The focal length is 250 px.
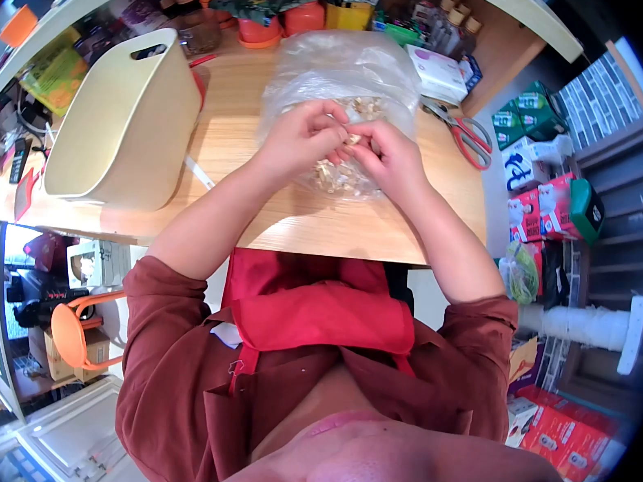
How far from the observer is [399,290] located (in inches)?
23.06

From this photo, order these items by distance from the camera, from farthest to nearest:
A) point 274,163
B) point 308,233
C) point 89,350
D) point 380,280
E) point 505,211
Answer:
point 505,211, point 89,350, point 380,280, point 308,233, point 274,163

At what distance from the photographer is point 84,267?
0.861 metres

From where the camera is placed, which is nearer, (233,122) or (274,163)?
(274,163)

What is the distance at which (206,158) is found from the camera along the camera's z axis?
330 mm

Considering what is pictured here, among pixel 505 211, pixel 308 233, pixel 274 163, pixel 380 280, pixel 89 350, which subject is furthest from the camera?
pixel 505 211

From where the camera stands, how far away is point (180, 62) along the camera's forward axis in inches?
9.09

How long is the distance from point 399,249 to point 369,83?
0.221 m

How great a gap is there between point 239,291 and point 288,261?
13.4 centimetres

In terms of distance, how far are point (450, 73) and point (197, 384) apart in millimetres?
560

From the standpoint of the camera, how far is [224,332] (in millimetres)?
241

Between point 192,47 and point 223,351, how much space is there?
1.722 feet

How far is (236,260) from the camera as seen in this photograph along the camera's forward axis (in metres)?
0.566

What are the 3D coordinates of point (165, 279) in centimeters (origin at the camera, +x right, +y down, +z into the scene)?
(-17.9, 4.4, 24.7)

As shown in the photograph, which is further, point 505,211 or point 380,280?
point 505,211

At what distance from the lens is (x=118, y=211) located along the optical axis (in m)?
0.322

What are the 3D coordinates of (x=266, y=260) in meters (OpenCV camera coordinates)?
(-0.127, 0.044, 0.569)

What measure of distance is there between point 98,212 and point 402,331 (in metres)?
0.516

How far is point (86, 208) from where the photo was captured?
0.992 ft

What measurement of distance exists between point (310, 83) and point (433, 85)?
248mm

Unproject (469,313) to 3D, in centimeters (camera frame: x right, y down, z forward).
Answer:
(19.9, 9.4, 28.1)

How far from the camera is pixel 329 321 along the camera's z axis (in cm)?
27.4

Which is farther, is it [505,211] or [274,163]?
[505,211]
